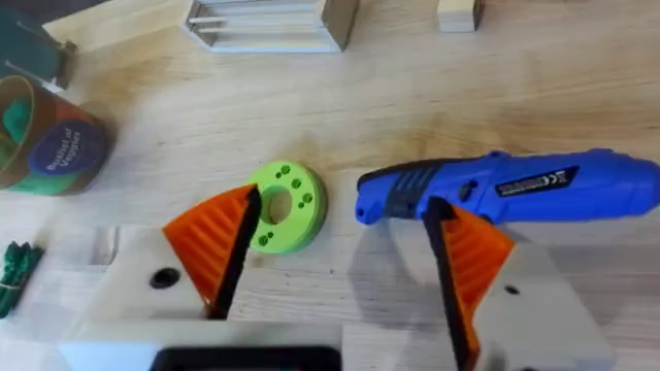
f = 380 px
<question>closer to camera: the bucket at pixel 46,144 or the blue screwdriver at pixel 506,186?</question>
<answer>The blue screwdriver.</answer>
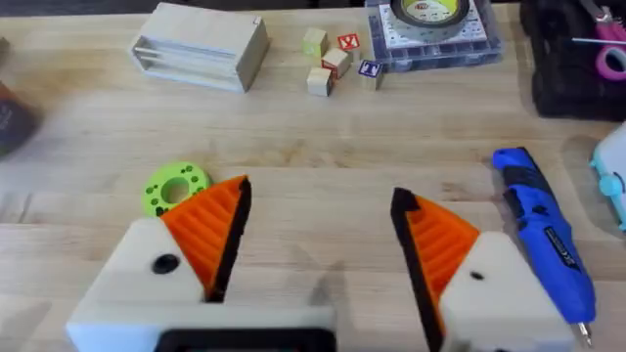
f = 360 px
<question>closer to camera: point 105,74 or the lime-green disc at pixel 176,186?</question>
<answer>The lime-green disc at pixel 176,186.</answer>
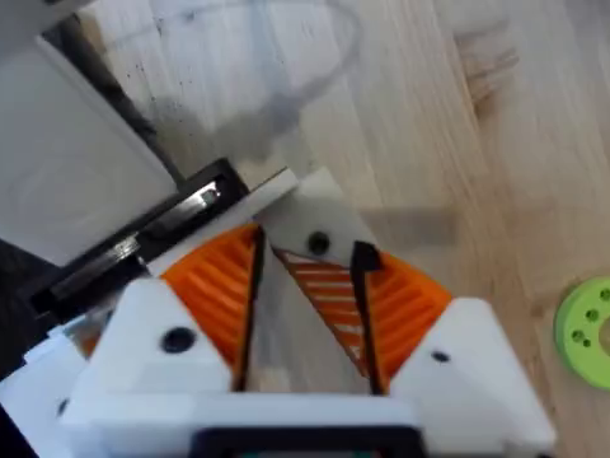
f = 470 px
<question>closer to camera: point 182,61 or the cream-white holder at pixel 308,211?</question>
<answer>The cream-white holder at pixel 308,211.</answer>
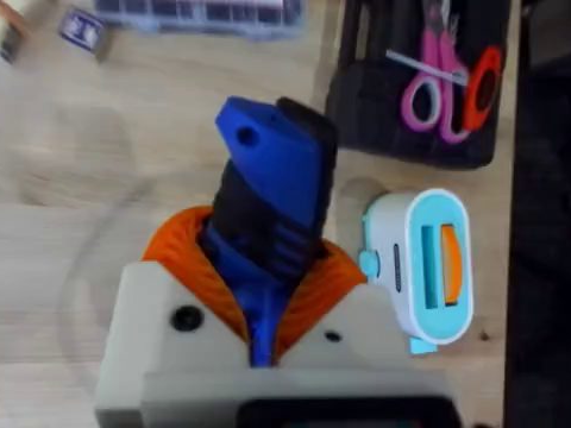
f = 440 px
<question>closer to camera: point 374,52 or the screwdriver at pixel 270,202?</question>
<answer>The screwdriver at pixel 270,202.</answer>
